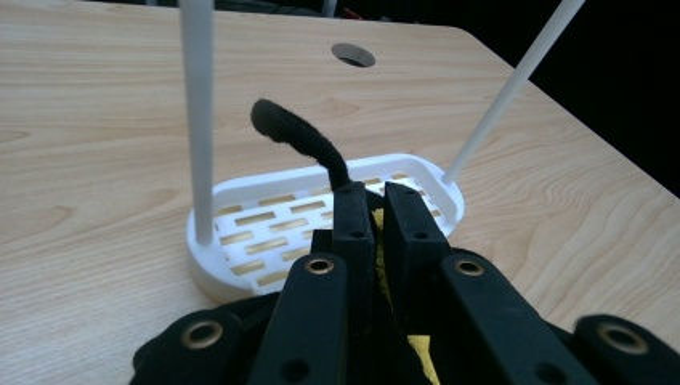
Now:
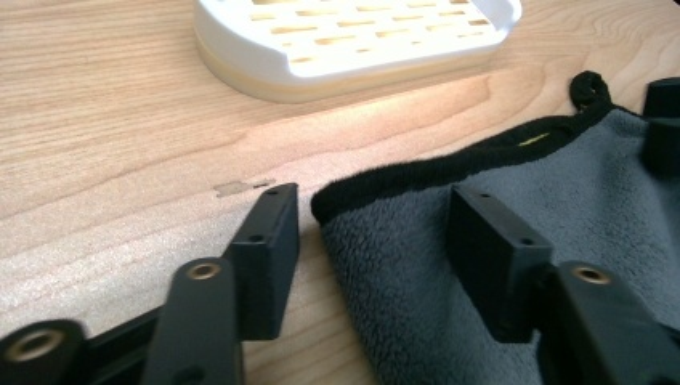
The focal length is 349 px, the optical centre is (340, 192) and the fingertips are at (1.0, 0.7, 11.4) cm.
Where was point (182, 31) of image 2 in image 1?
[179, 245]
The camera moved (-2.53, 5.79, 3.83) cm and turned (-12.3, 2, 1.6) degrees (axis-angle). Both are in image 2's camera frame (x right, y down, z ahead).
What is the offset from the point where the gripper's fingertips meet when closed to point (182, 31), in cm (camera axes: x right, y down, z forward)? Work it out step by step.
Match in image 1: (179, 245)
Lens distortion: small
Corrected for the turn = (179, 245) rotated by (12.3, -2, -1.6) degrees = (166, 175)
Disparity in y = 175 - 31 = 144 px
Pixels from centre = 175 - 192 = -17 px
Depth = (focal length * move down - pixels from centre * move ahead) / disparity = (349 * 5.79 - (-17) * 3.83) / 144 = (2020.71 - (-65.11)) / 144 = 2085.82 / 144 = 14.5 cm
Right of the camera = (x - centre x) * depth / focal length = (182 - 340) * 14.5 / 349 = -6.6 cm
Down from the camera = (y - centre y) * depth / focal length = (31 - 192) * 14.5 / 349 = -6.7 cm
Offset = (right, down, depth) - fingertips = (-6.6, -6.7, 14.5) - (1.0, 0.7, 11.4) = (-7.6, -7.4, 3.1) cm
Between the fingers? no
